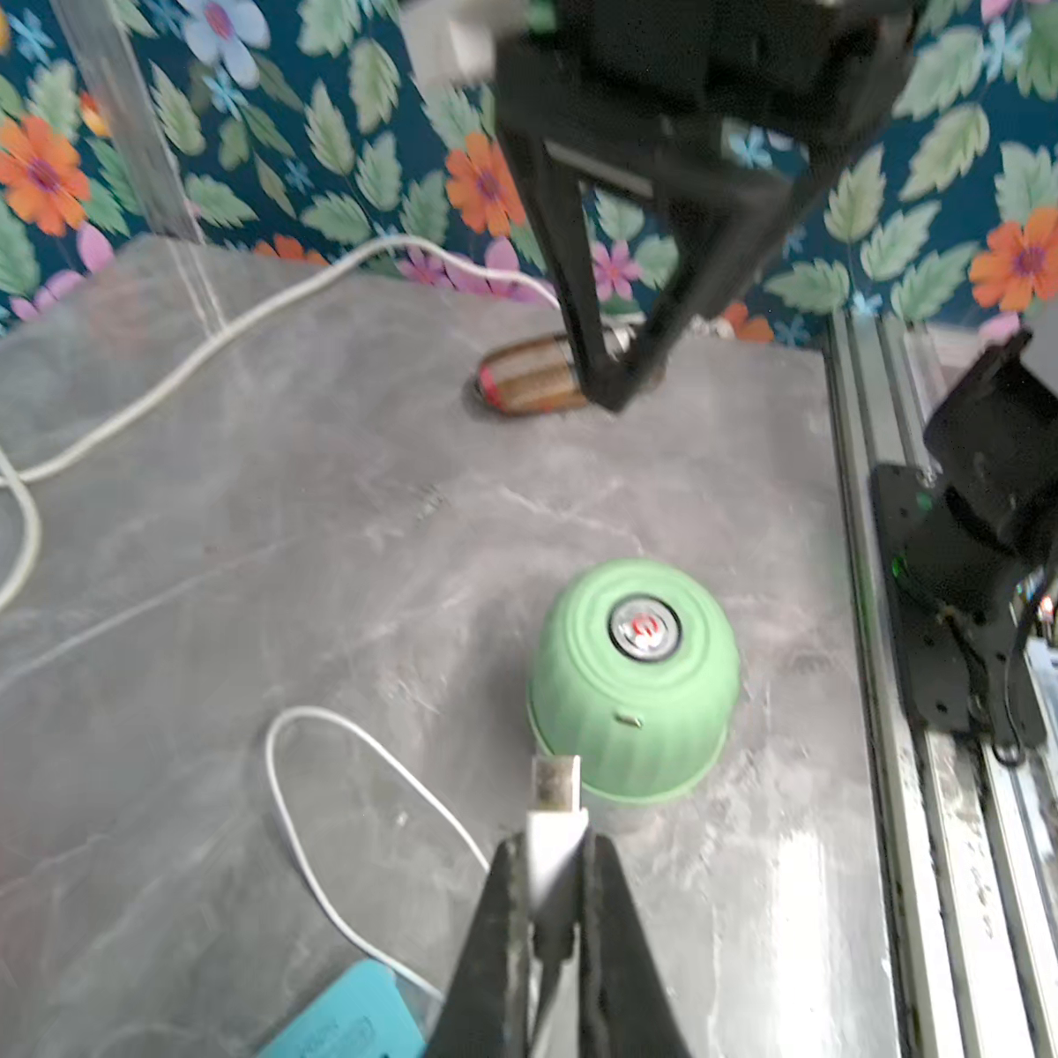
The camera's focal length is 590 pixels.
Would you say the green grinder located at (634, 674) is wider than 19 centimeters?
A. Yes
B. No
B
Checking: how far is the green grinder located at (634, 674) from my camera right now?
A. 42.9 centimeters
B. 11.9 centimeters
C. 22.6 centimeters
C
